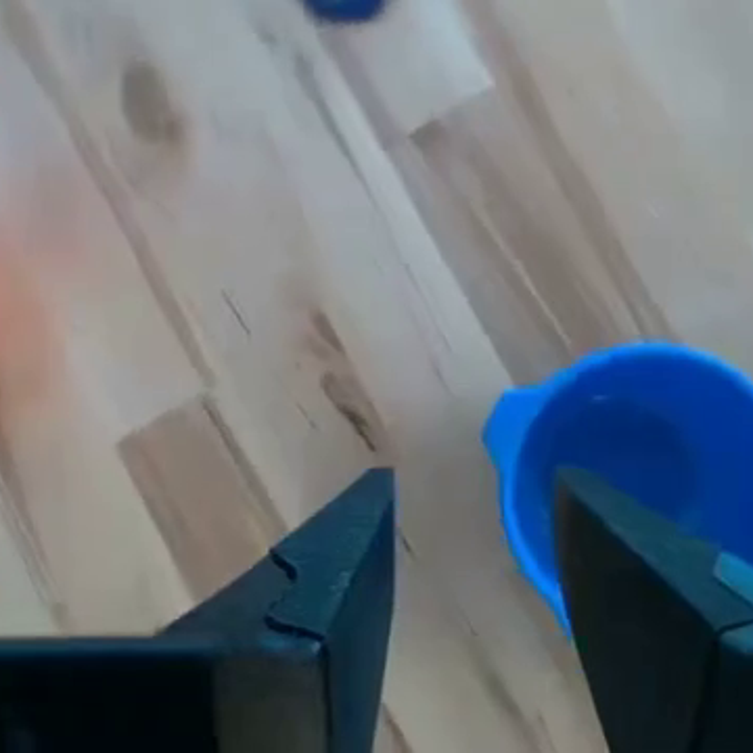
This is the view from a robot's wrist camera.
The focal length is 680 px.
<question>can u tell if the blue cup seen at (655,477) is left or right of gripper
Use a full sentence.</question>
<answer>The blue cup seen at (655,477) is positioned to the gripper's right.</answer>
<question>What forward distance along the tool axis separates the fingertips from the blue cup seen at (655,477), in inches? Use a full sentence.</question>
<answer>The forward distance from the fingertips along the approach axis to the blue cup seen at (655,477) is 3.7 in.</answer>
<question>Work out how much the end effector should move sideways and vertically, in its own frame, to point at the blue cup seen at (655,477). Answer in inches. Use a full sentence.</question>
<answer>The alignment correction needed for the blue cup seen at (655,477) in gripper coordinates is 2.6 in to the right and 1.9 in down.</answer>
